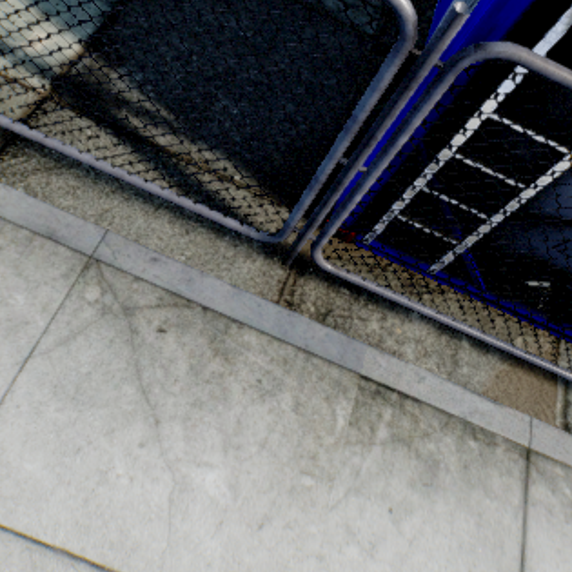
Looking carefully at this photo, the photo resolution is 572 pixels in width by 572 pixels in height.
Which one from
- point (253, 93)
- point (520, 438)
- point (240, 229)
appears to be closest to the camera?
point (240, 229)

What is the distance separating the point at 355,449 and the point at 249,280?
1150mm

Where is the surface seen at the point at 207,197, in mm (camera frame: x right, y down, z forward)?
(-518, -615, 3862)

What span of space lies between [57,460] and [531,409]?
9.36ft

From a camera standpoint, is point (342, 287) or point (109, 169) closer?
point (109, 169)

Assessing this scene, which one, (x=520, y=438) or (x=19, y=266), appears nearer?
(x=19, y=266)

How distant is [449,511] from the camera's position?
11.8ft

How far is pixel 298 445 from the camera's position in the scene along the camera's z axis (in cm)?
347

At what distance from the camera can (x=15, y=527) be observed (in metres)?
2.98

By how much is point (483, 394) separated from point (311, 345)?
119 centimetres

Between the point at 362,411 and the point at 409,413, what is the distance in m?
0.31

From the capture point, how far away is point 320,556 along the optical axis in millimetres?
3312

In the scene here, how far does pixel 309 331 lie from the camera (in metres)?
3.73

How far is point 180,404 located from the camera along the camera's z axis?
3368 mm

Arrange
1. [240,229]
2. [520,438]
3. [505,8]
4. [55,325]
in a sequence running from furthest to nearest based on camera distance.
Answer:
[520,438], [240,229], [55,325], [505,8]

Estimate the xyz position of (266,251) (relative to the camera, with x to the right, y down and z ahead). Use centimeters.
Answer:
(-13, -25, 384)

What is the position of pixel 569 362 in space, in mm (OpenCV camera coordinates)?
(1807, 452, 3813)

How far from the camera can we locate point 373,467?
355cm

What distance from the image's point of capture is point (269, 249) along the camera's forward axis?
3.85 meters

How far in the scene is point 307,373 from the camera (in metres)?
3.63

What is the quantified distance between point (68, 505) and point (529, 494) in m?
2.60

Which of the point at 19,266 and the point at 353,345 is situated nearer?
the point at 19,266

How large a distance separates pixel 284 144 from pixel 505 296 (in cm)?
192
